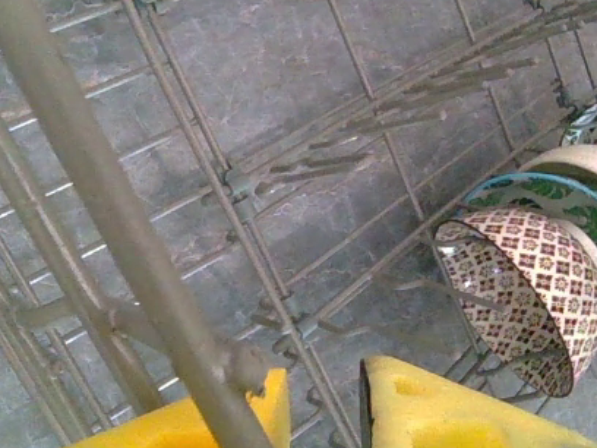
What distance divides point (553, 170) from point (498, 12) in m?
0.20

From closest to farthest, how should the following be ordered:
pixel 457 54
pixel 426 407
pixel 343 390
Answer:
pixel 426 407 < pixel 343 390 < pixel 457 54

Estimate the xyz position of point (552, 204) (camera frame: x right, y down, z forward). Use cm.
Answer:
(14.5, -1.1, 32.2)

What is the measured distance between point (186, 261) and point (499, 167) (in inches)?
10.85

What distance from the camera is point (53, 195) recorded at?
0.912ft

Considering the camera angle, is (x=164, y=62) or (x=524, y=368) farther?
(x=524, y=368)

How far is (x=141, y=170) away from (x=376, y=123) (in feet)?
0.54

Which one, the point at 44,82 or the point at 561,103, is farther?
the point at 561,103

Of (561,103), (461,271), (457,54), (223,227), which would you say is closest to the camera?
(223,227)

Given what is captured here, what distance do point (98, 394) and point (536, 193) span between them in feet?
0.85

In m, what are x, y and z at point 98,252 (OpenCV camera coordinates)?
(-0.097, 0.013, 0.288)

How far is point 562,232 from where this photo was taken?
11.75 inches

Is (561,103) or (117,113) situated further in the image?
(561,103)

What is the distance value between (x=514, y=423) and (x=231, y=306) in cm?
26.6

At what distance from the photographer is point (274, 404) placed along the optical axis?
77mm

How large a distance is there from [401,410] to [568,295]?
23.9 cm

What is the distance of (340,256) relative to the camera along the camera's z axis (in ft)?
1.21

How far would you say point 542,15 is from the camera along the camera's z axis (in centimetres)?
49.8

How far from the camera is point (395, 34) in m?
0.40

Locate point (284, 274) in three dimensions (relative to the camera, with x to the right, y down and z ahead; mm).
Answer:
(-8, 29, 347)

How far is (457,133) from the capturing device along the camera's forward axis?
43.4cm

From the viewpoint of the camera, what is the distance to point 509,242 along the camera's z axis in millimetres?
293

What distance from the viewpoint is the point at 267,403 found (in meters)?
0.08
